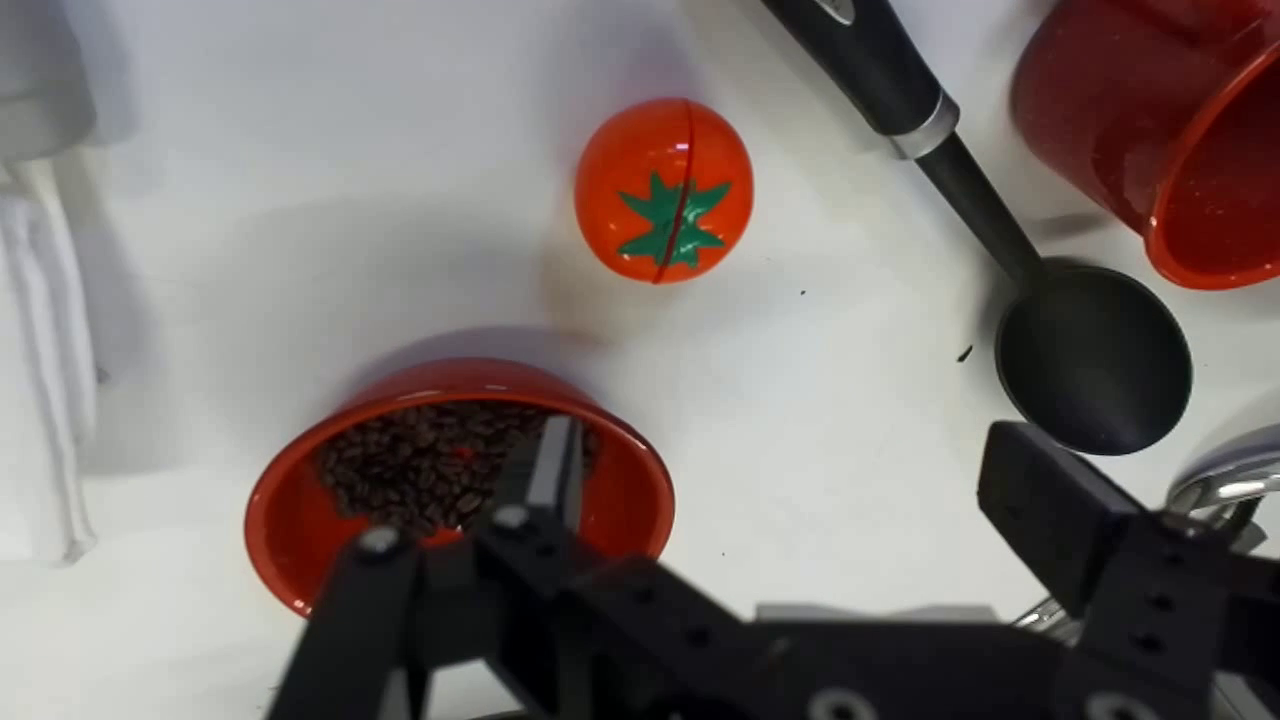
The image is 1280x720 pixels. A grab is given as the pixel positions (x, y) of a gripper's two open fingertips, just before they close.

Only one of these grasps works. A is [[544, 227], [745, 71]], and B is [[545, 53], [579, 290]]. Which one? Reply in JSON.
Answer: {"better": "A", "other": "slips"}

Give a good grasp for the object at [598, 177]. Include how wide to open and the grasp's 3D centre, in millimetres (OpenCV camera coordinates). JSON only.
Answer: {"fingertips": [[546, 223], [766, 119]], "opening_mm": 80, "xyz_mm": [5, -63, 245]}

